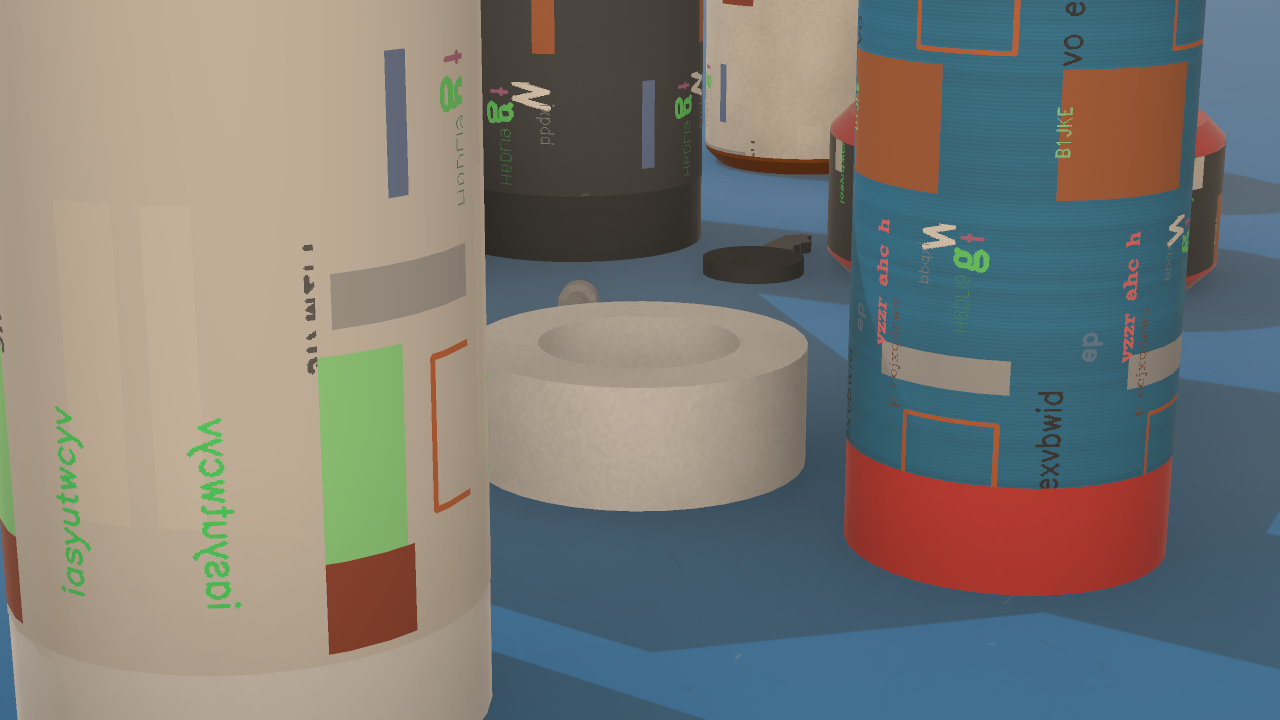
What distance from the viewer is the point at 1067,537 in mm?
279

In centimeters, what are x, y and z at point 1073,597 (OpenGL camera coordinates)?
(5.7, -3.1, -28.0)

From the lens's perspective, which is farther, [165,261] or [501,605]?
[501,605]

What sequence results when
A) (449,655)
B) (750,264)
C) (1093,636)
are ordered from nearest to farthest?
(449,655) < (1093,636) < (750,264)

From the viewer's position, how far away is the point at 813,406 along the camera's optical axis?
1.197 feet

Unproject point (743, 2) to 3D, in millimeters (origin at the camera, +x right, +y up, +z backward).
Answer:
(28, 96, -569)

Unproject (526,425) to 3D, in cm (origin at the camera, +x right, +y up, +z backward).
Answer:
(-1.7, -1.0, -31.5)

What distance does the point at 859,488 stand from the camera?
293 millimetres

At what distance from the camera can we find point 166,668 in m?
0.218

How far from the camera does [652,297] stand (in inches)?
17.39

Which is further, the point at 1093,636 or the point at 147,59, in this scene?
the point at 1093,636

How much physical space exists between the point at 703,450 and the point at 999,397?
54 millimetres

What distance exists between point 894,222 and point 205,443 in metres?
0.104

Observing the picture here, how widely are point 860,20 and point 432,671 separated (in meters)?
0.108

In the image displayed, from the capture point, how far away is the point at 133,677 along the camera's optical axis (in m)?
0.220

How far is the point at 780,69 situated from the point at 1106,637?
0.323 metres

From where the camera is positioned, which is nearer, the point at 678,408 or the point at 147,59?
the point at 147,59

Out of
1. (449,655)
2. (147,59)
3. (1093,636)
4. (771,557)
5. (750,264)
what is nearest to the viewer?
(147,59)

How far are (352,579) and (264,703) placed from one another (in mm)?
16

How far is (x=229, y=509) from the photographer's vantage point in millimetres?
214

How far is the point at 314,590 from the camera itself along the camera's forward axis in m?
0.218

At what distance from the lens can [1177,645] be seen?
26.4 centimetres

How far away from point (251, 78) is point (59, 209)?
0.024 meters
